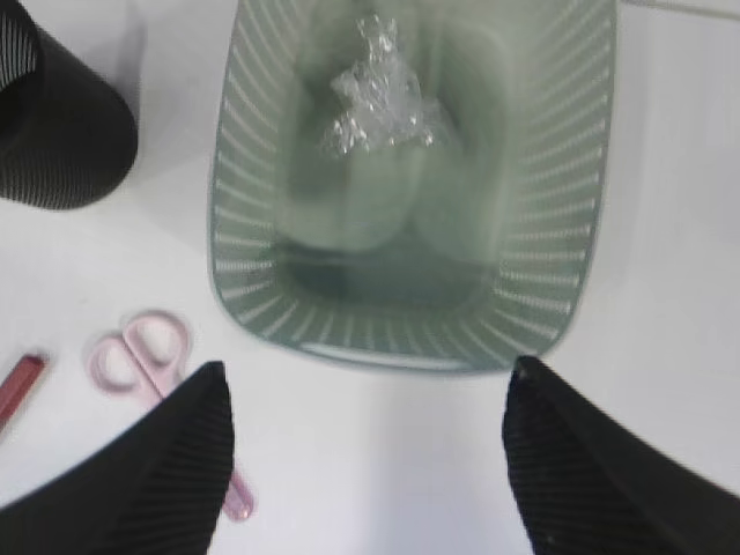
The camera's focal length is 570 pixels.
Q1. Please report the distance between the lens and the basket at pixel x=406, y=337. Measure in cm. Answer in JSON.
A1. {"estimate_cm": 26.2}

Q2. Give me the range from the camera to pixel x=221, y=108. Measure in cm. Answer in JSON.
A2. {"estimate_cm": 22.8}

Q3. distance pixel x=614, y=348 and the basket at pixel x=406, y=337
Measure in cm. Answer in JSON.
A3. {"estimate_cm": 13.3}

